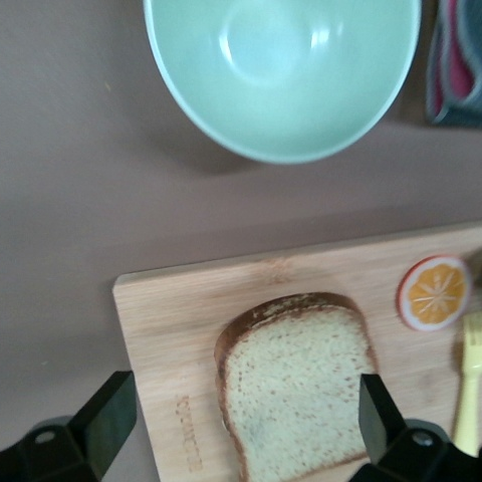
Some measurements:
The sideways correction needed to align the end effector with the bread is 2.5 centimeters right.
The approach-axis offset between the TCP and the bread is 9.2 centimeters.
